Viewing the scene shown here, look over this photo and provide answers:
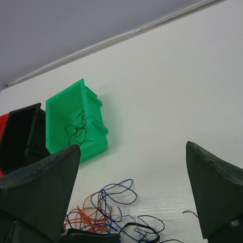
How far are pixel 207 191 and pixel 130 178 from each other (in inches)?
12.65

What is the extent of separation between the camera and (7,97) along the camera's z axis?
0.82m

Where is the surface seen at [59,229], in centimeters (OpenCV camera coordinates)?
(-3.4, 6.0, 11.4)

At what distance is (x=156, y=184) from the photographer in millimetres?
376

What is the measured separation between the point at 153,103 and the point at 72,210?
0.29 metres

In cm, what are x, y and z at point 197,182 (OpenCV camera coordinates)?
(4.5, 3.6, 11.6)

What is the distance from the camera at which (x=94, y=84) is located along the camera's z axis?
0.59 m

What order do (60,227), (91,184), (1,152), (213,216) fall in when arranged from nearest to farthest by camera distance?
(213,216), (60,227), (91,184), (1,152)

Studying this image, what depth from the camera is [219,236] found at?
8.4cm

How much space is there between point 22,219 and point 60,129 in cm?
45.4

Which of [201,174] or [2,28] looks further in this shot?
[2,28]

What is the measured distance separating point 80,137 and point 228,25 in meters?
0.45

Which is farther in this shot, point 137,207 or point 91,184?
point 91,184

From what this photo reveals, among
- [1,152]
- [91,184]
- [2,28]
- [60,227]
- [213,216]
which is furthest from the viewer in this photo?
[2,28]

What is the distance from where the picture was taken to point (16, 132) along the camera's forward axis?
1.936ft

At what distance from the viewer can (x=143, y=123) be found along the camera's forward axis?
45.1 cm

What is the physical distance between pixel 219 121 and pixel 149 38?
0.33m

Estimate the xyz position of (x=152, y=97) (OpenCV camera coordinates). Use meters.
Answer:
(0.073, -0.056, 0.472)

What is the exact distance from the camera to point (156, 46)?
541mm

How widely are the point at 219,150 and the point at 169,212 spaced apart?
13.9 cm

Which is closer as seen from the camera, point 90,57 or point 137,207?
point 137,207

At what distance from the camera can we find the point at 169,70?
0.48 metres

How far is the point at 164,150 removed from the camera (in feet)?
1.31
